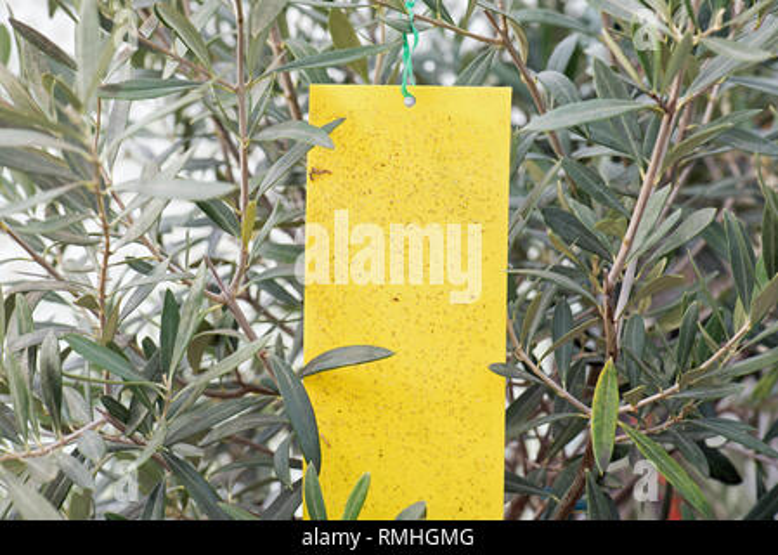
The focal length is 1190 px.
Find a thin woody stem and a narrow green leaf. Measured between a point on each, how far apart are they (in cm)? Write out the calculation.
Thin woody stem: pixel (647, 186), depth ≈ 57.5 cm
Narrow green leaf: pixel (337, 58), depth ≈ 58.5 cm
Offset in the image plane ≈ 16.3 cm
Depth offset = 58.5 - 57.5 = 1.0 cm
Total distance = √(offset in the image plane² + depth offset²) = √(16.3² + 1.0²) = 16.3 cm
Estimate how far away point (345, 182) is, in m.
0.62
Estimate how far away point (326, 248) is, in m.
0.62
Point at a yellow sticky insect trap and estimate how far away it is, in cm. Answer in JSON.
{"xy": [409, 293], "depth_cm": 62.2}
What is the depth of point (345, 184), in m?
0.62
